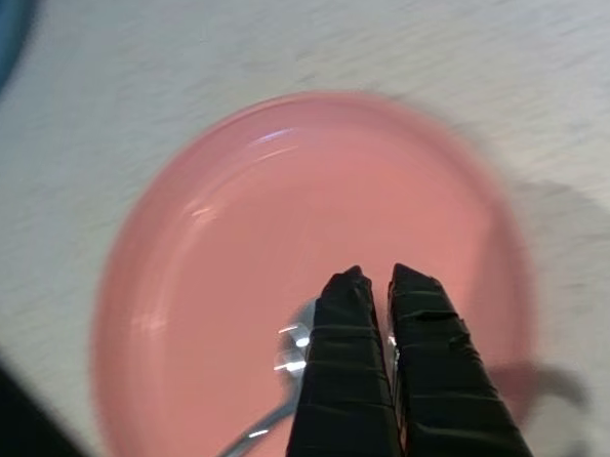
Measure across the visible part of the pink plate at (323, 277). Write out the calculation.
Real size ≈ 19.7 cm
Edges: (94, 336), (514, 228)
Apparent size = √((514 − 94)² + (336 − 228)²) = 434 px
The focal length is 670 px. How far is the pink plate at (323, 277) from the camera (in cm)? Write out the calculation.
Distance = focal length × real size / apparent size = 670 × 19.7 / 434 = 30.4 cm
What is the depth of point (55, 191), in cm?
37.4
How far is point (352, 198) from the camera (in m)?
0.288
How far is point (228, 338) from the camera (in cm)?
30.6
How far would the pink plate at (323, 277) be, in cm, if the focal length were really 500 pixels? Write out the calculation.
Distance = focal length × real size / apparent size = 500 × 19.7 / 434 = 22.7 cm
